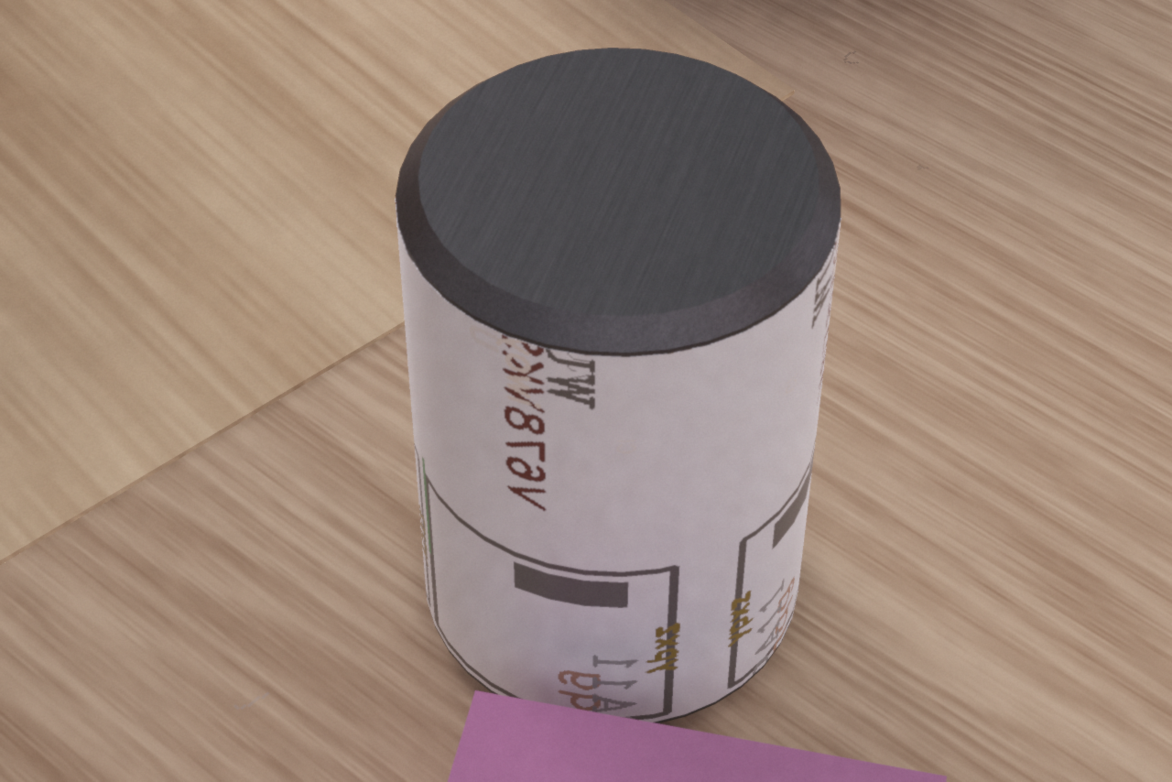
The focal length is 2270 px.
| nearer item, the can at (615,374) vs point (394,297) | the can at (615,374) |
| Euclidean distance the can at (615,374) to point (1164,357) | 0.19 m |
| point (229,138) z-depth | 0.54 m |
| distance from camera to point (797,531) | 0.42 m |
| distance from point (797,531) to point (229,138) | 0.20 m |
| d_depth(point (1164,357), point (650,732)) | 0.10 m |
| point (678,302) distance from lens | 0.35 m |
